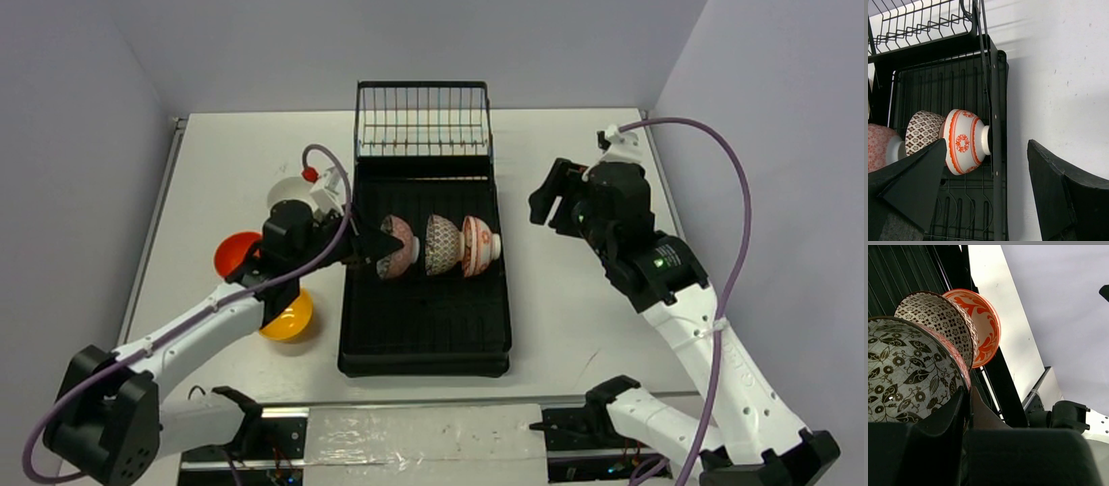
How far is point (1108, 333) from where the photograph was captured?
25.08 inches

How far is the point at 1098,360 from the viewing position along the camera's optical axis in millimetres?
686

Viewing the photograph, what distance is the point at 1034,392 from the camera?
2.080 ft

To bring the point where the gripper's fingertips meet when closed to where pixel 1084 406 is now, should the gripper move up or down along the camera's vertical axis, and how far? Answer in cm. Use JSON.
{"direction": "down", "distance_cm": 8.0}

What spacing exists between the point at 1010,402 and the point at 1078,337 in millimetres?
441

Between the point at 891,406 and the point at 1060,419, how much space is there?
0.408 m

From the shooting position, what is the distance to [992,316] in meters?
0.256

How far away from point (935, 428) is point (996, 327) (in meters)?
0.203

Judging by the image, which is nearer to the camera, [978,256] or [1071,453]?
[1071,453]

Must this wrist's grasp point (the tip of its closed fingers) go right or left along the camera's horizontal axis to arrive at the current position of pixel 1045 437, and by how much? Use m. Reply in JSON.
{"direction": "right", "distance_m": 0.025}

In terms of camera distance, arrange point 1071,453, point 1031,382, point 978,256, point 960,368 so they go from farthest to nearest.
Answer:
point 1031,382 → point 978,256 → point 960,368 → point 1071,453

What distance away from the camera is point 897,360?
6.64 inches

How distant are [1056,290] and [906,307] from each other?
56.5 centimetres

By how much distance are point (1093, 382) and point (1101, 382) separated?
25mm

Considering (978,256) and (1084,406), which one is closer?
(1084,406)

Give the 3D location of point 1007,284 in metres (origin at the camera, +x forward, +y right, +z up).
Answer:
(0.634, 0.060, 0.260)

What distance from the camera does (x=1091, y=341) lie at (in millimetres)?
672

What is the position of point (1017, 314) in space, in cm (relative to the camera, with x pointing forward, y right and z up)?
(64.9, 9.3, 16.6)

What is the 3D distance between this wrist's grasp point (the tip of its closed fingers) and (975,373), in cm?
23.7

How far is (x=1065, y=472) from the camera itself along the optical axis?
30 millimetres

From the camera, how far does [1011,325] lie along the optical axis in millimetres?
605

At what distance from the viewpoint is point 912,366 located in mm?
173

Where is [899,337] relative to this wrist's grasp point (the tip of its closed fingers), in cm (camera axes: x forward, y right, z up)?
(0.7, -5.7, 4.1)

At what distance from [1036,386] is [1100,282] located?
14.22 inches

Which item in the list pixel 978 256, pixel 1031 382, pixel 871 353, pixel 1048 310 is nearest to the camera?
pixel 871 353

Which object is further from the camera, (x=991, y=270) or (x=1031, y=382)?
(x=1031, y=382)

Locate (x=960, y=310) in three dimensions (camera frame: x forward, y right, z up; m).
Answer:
(0.201, -0.028, 0.056)
